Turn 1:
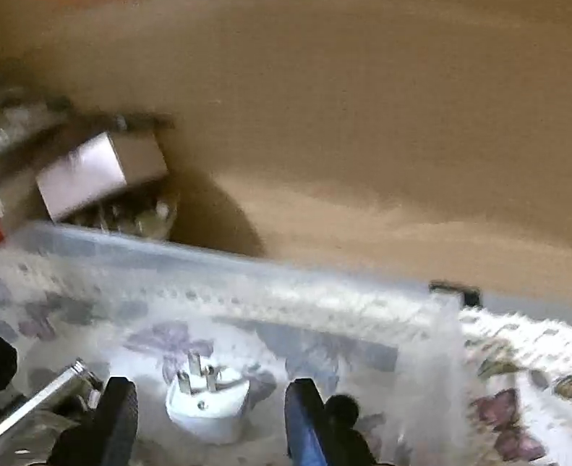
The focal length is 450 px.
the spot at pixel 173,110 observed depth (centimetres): 32.0
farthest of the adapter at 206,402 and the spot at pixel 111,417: adapter at 206,402
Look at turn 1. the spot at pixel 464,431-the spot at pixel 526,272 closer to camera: spot at pixel 464,431
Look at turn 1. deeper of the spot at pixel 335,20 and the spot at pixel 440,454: spot at pixel 335,20
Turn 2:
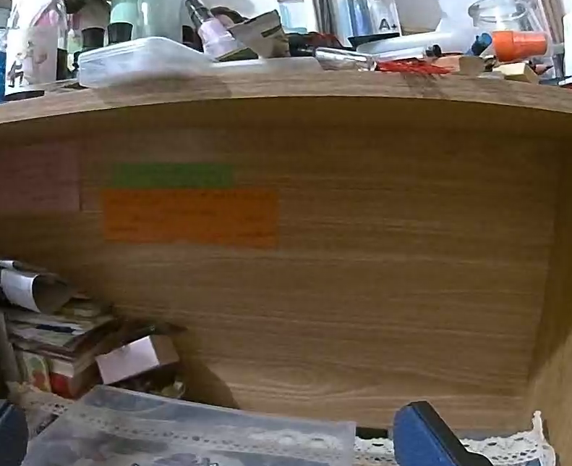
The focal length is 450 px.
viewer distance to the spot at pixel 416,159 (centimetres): 44.5
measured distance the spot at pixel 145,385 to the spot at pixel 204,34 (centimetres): 36.1
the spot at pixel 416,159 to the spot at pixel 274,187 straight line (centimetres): 15.2
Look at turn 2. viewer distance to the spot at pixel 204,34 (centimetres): 36.3
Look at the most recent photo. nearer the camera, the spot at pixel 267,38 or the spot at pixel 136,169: spot at pixel 267,38
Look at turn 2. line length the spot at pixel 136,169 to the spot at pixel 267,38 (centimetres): 29.7
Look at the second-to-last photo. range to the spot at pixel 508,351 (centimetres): 26.8
